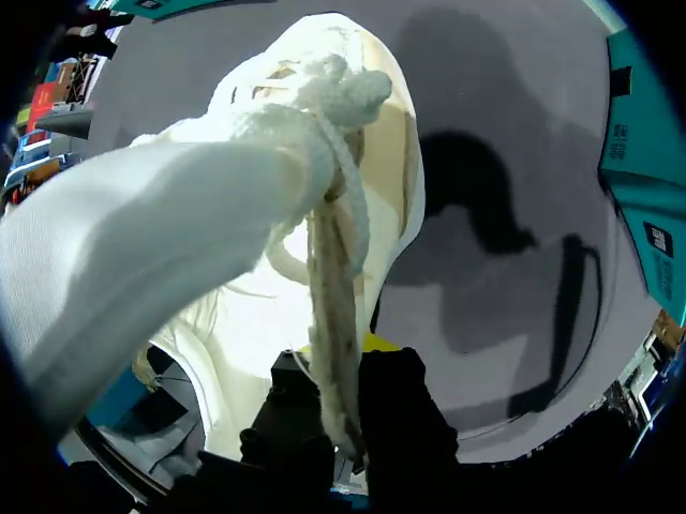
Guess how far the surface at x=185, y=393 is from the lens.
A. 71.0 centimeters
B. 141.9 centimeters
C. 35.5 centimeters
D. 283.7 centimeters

A

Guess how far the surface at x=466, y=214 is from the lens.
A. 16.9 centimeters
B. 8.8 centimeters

A

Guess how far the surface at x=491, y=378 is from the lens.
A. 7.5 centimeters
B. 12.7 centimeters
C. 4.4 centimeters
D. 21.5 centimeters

D

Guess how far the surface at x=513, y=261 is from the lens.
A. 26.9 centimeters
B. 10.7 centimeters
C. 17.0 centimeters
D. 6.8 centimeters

C

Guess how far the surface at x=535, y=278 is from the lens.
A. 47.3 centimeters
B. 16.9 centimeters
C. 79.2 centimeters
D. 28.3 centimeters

B

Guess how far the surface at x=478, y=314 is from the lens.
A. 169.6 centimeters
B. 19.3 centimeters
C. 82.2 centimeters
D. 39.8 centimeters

B

